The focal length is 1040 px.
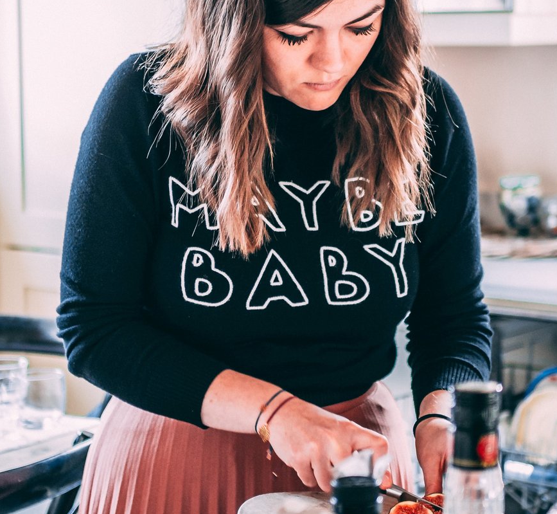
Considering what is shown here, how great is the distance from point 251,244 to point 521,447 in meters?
1.24

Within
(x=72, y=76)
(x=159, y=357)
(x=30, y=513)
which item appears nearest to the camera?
(x=159, y=357)

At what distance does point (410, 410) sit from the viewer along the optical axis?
242cm

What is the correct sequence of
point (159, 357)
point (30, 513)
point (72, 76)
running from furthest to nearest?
point (72, 76) > point (30, 513) > point (159, 357)

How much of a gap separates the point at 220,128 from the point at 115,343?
0.29 meters

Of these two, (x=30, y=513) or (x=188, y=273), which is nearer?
(x=188, y=273)

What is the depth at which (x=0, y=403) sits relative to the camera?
184cm

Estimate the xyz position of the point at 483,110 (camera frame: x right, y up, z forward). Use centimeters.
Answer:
(57, 40, 290)

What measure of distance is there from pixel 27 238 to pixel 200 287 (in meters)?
1.83

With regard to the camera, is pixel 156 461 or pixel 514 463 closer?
pixel 156 461

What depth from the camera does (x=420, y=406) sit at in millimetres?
1303

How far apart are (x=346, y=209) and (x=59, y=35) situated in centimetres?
175

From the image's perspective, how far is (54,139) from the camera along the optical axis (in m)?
2.88

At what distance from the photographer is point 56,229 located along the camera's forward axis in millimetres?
2909

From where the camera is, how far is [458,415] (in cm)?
61

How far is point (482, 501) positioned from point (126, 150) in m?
0.74

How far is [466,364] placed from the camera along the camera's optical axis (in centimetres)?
134

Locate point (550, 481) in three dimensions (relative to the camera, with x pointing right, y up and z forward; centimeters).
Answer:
(58, -48, 225)

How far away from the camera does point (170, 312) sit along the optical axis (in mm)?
1284

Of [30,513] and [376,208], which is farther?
[30,513]

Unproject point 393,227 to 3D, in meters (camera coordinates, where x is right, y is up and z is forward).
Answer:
(0.15, 0.04, 1.35)

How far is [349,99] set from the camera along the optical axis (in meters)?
1.34

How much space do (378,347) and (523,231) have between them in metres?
1.51
